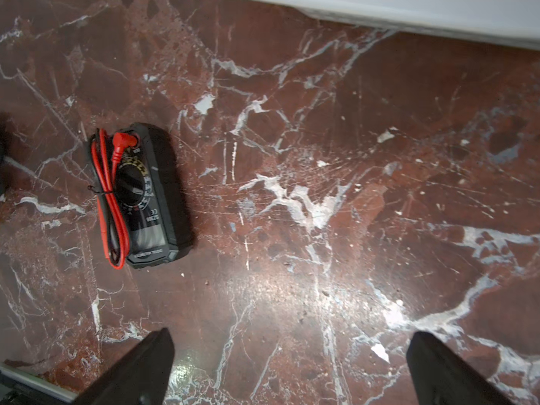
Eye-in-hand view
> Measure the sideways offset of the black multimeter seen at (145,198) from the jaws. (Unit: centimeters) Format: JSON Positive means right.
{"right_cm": -12.9}
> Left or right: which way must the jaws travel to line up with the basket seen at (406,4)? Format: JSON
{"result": "right"}
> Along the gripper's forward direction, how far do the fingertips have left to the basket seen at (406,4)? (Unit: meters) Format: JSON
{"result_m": 0.042}
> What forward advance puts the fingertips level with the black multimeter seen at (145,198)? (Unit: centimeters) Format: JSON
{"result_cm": 13.9}
